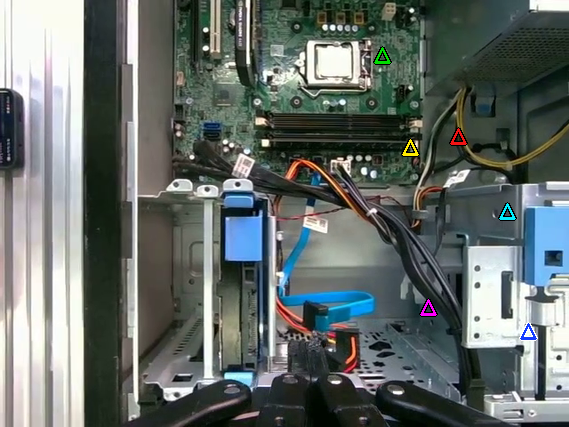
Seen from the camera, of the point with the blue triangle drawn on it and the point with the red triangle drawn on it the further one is the point with the red triangle drawn on it.
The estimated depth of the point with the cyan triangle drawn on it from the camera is 222 millimetres.
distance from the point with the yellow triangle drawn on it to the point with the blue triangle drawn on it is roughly 184 millimetres
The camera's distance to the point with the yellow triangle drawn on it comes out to 332 millimetres.
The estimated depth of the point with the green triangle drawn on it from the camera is 349 millimetres.
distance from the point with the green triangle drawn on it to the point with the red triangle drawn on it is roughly 109 millimetres
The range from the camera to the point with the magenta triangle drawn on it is 340 millimetres.
